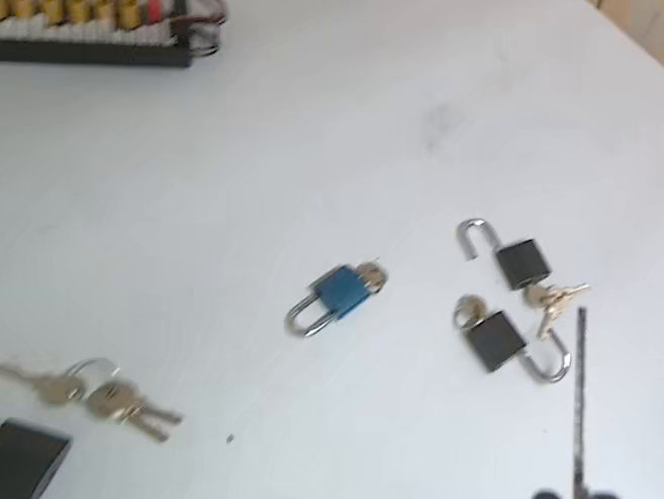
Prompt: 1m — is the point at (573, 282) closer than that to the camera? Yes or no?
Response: yes

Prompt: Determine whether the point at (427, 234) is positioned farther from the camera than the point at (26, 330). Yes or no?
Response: yes

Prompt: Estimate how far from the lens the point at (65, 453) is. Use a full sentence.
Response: Measured from the camera, the point at (65, 453) is 0.390m away.

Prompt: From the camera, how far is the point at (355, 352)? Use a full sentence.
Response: The point at (355, 352) lies at roughly 0.437m from the camera.

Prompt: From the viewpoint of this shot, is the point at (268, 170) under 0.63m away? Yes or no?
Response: yes

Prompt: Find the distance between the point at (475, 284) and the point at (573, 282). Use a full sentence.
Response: Measured in 3D, the distance from the point at (475, 284) to the point at (573, 282) is 0.079m.

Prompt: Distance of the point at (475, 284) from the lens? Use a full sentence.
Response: The range from the camera to the point at (475, 284) is 0.475m.

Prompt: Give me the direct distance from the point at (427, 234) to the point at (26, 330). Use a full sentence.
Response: In the real scene, the point at (427, 234) and the point at (26, 330) are separated by 0.222m, point to point.

